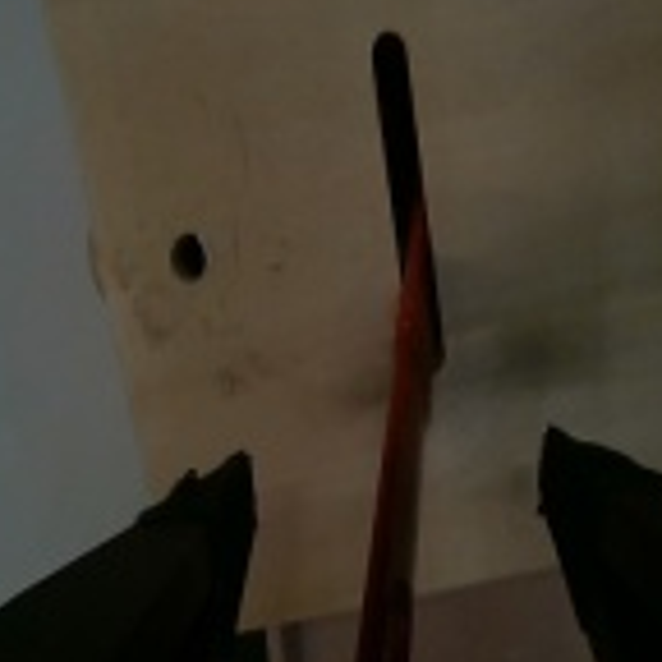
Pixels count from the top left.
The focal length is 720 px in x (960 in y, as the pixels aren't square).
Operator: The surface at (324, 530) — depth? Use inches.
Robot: 7.7in.
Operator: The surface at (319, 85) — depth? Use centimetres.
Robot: It's 17.8cm away.
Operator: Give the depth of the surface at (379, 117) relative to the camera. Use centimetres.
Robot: Roughly 17.8cm from the viewpoint.
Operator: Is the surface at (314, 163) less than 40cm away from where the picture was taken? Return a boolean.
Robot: True
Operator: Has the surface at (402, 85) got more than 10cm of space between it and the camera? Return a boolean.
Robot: True
